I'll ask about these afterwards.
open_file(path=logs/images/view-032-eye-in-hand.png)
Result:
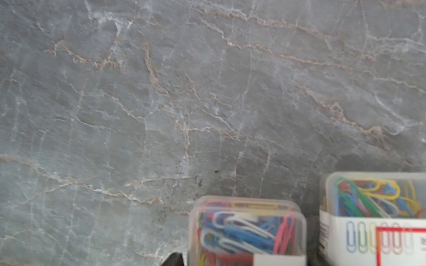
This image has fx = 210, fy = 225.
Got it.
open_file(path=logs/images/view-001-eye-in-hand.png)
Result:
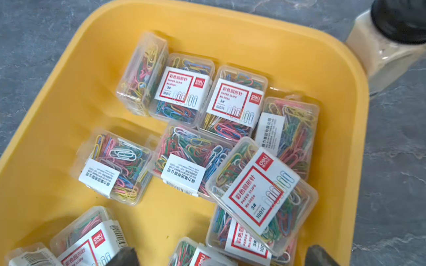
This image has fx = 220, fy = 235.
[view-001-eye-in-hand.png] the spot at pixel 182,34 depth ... 22cm
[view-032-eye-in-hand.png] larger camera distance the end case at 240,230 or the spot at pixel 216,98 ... the spot at pixel 216,98
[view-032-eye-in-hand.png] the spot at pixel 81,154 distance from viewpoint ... 13cm
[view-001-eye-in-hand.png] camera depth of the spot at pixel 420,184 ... 19cm
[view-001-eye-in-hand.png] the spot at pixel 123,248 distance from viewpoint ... 9cm
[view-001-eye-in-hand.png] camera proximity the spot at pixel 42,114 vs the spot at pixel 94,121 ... the spot at pixel 42,114
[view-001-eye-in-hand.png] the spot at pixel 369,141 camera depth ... 21cm
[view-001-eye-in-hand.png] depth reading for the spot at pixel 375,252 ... 18cm
